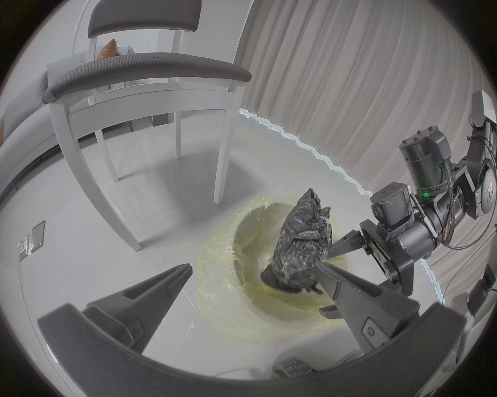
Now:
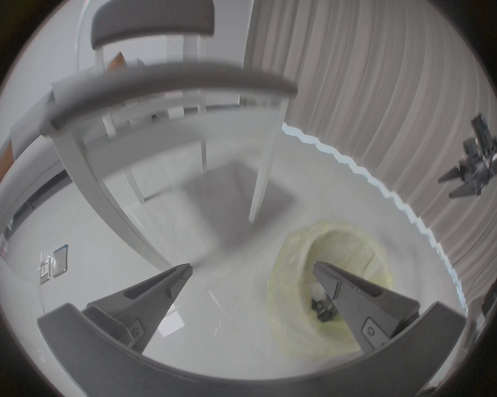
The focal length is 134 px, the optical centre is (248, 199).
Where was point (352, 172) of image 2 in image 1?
[329, 168]
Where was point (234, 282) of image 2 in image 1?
[192, 257]
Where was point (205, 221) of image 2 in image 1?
[172, 200]
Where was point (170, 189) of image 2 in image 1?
[144, 171]
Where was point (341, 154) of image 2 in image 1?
[318, 154]
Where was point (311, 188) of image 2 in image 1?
[282, 179]
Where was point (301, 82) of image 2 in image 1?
[287, 81]
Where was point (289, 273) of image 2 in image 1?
[224, 233]
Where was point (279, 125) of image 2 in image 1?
[236, 106]
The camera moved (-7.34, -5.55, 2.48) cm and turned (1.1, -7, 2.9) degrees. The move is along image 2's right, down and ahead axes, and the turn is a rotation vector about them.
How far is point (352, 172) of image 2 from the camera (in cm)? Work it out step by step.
Same point in image 1: (329, 168)
Lens distortion: too large to triangulate
Depth ≈ 101.2 cm
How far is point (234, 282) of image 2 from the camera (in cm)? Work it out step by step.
Same point in image 1: (192, 257)
Lens distortion: too large to triangulate
Depth ≈ 36.0 cm
